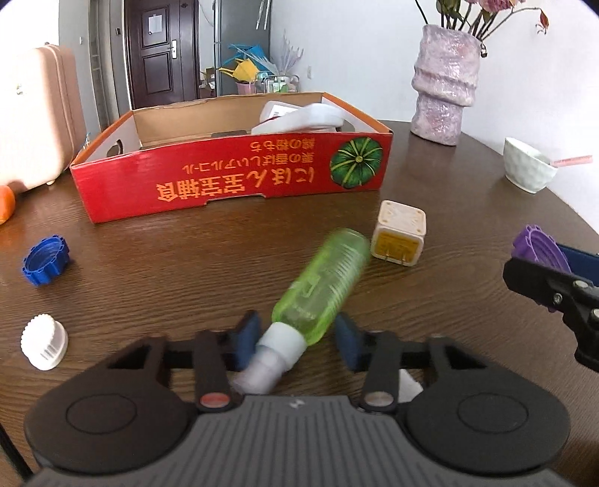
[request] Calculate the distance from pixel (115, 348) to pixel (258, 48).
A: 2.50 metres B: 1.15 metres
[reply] A
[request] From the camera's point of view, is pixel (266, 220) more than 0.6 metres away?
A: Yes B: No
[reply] B
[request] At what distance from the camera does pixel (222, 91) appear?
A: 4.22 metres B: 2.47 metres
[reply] B
